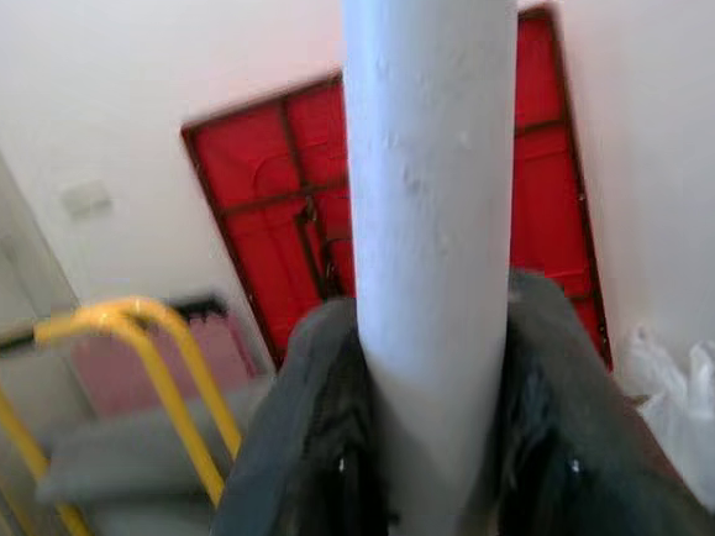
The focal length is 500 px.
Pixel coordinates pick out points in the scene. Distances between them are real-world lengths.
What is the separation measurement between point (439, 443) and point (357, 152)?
4.1 cm

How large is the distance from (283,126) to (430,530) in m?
1.028

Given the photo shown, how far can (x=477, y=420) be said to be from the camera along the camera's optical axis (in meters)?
0.069

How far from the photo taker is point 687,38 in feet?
2.850

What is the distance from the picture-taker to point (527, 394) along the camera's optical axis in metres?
0.066

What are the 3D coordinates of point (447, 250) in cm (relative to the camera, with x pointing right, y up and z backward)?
(1.1, 0.2, -6.0)

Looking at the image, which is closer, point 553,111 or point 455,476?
point 455,476

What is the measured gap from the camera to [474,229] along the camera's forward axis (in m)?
0.060

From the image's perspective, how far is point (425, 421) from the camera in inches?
2.68

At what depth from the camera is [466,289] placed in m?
0.062

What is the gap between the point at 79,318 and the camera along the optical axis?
3.266 feet

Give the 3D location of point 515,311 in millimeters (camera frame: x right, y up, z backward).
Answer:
(24, -6, -74)

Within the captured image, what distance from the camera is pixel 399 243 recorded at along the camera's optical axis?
0.201 ft

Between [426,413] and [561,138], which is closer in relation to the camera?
[426,413]

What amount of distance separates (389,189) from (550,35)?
96.4cm

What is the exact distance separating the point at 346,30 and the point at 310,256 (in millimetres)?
1042

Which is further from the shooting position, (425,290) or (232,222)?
(232,222)

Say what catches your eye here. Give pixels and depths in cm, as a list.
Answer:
- white handle [427,147]: 5.8 cm
